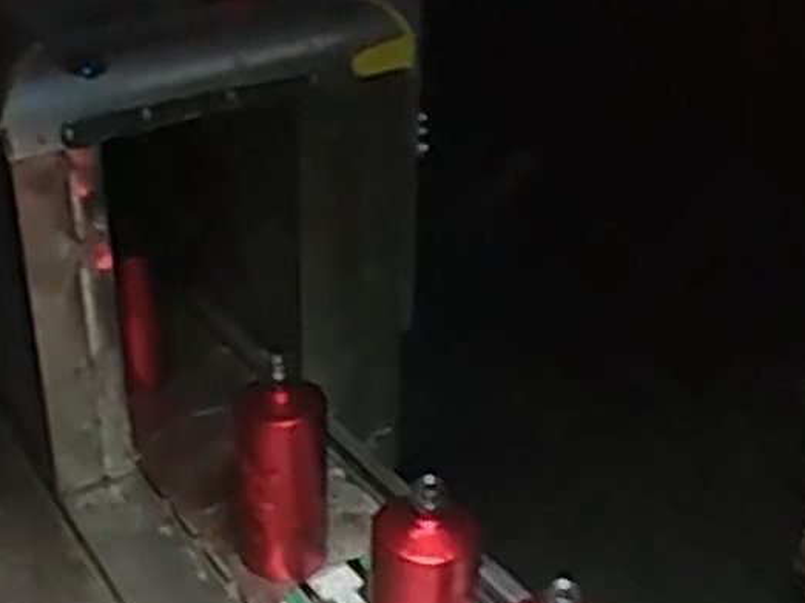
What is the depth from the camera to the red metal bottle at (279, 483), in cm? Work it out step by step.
Edges: (278, 352), (281, 585)
Real size parallel to the image plane ≈ 22.1 cm
Size in pixels = √((281 − 278)² + (585 − 352)²) = 233 px
Focal length ≈ 1210 px
Distance = focal length × real size / size in pixels = 1210 × 22.1 / 233 = 114.8 cm
